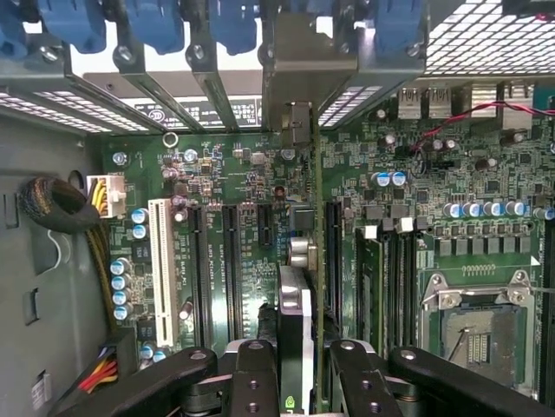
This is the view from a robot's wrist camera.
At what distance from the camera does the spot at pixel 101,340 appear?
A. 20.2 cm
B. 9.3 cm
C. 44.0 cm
A
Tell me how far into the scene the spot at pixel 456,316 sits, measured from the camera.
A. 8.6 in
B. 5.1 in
A
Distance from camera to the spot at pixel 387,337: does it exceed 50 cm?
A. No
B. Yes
A
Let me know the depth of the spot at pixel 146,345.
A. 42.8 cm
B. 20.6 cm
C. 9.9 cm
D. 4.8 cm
B
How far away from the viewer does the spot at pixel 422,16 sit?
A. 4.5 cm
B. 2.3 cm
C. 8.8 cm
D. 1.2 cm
C
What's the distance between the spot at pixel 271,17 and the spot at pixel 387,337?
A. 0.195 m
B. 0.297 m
A
